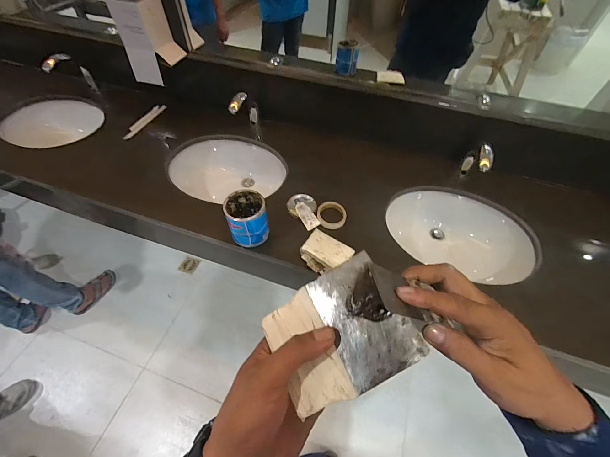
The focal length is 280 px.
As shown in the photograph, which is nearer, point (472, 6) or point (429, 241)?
point (429, 241)

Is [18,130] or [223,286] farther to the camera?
[223,286]

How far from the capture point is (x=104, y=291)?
155.7 centimetres

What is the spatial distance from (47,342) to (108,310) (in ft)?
0.936

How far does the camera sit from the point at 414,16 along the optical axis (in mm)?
1625

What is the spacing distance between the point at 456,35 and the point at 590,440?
74.85 inches

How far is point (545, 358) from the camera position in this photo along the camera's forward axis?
0.224 meters

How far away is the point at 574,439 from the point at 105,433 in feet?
5.328

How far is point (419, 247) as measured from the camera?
104.4 centimetres

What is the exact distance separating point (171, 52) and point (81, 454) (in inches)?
64.31

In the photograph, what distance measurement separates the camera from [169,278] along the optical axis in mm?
1616

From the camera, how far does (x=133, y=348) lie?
139.8 cm

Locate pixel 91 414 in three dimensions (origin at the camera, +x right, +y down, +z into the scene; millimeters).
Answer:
(-950, 830, 1249)

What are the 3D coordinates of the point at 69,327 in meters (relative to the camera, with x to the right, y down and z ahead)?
(-1.227, 0.518, 1.459)

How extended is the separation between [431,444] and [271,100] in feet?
5.026

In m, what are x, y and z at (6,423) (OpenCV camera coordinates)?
(-1.273, 0.833, 1.194)

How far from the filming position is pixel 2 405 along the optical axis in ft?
3.937

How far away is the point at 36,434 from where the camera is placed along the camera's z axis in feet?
3.917

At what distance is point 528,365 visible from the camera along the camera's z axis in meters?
0.216

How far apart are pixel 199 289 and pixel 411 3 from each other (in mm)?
2030

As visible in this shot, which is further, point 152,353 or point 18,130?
point 152,353

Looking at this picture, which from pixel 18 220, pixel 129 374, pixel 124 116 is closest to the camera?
pixel 124 116

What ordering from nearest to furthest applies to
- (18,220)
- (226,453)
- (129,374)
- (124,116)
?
(226,453) → (124,116) → (129,374) → (18,220)
